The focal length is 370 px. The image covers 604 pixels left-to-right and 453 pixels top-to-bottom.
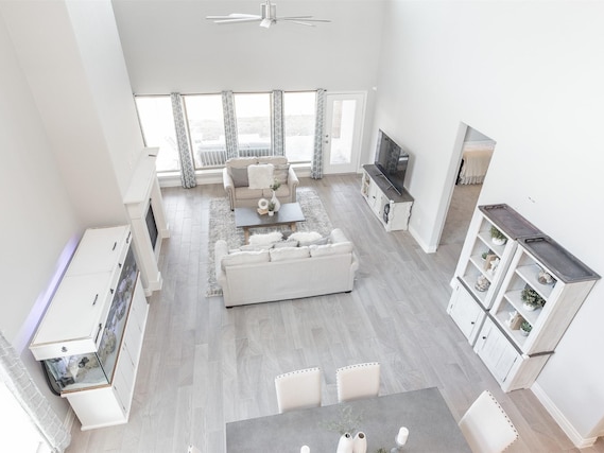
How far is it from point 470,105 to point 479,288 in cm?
264

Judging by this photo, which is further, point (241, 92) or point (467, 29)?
point (241, 92)

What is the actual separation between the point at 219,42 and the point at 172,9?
1.05 m

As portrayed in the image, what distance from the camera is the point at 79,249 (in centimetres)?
463

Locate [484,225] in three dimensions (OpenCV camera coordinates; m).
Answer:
(2.40, -0.01, 4.93)

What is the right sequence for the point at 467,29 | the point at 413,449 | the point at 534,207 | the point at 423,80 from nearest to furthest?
the point at 413,449, the point at 534,207, the point at 467,29, the point at 423,80

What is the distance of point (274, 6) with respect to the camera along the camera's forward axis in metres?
4.36

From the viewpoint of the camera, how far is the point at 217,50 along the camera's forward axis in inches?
314

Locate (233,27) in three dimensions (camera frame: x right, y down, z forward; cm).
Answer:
(-143, -413, 775)

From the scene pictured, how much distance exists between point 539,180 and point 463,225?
11.6 ft

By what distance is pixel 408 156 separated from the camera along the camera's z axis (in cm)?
720

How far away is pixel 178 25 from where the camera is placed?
758 centimetres

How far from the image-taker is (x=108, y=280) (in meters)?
4.17

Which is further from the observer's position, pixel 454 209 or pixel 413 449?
pixel 454 209

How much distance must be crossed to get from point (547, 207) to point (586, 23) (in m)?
1.87

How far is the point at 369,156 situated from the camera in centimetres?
974

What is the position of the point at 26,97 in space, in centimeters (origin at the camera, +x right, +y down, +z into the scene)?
(-296, -139, 402)

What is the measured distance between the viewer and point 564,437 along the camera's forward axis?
4.18 meters

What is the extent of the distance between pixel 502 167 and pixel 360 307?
2.83 metres

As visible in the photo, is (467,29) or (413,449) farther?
(467,29)

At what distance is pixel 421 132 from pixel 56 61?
5661 millimetres

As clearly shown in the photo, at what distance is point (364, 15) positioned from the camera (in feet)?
26.6

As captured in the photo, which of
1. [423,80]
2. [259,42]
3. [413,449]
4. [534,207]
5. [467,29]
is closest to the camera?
[413,449]
